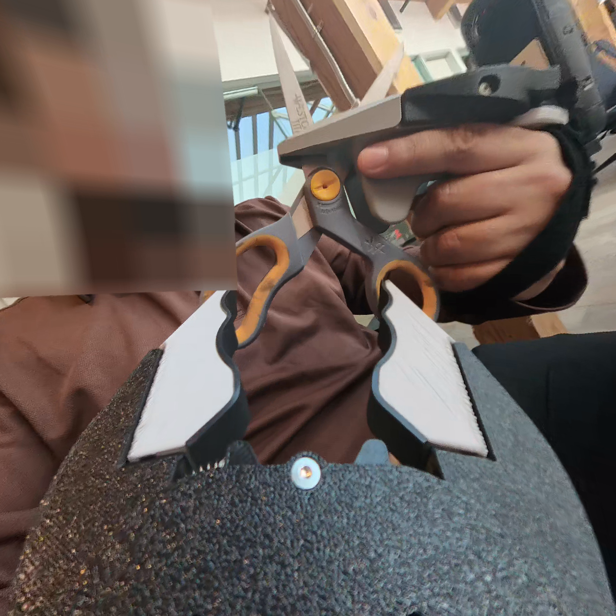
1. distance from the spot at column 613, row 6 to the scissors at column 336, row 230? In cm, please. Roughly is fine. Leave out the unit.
874
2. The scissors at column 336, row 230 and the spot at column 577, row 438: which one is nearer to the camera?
scissors at column 336, row 230
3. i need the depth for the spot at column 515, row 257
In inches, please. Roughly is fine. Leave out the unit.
5
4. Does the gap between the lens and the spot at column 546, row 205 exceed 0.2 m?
no
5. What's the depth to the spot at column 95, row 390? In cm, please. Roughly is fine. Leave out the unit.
21
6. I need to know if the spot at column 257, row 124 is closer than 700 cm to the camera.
yes
